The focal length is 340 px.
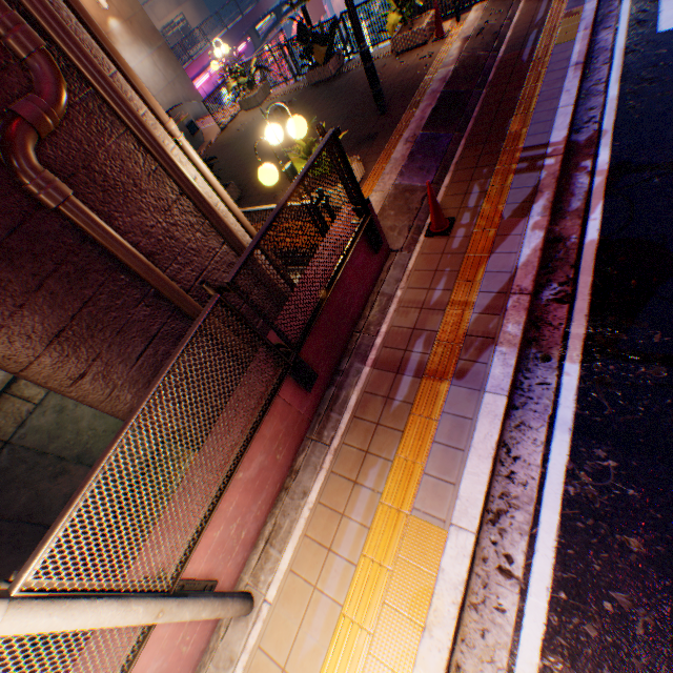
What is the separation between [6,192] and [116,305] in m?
1.26

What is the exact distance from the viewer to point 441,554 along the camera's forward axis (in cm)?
303

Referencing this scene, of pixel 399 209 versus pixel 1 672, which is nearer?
pixel 1 672

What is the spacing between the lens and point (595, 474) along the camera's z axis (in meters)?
3.05

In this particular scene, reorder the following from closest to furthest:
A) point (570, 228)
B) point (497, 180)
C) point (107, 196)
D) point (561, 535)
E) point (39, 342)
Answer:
point (561, 535), point (39, 342), point (107, 196), point (570, 228), point (497, 180)

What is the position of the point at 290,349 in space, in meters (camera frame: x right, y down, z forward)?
(-0.52, 0.15, 3.86)

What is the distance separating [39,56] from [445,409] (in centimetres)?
484

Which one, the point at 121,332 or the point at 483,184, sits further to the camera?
the point at 483,184

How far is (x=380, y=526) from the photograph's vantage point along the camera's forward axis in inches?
133

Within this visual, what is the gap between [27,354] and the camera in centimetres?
315

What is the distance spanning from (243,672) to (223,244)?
4.74 metres

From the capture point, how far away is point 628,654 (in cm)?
242

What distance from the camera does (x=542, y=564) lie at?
2.87 m

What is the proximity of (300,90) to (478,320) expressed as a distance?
41.1ft

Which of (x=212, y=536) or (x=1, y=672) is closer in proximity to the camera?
(x=1, y=672)

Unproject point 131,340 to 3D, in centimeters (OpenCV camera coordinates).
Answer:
(-234, 4, 385)

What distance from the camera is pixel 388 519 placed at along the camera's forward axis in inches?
133

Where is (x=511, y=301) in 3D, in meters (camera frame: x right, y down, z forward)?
(2.16, -0.43, 4.14)

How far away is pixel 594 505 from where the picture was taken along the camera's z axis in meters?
2.94

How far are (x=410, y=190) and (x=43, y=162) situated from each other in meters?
5.13

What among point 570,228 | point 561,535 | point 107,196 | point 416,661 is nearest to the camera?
point 416,661

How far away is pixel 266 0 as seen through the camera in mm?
29656

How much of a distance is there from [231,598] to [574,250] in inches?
220
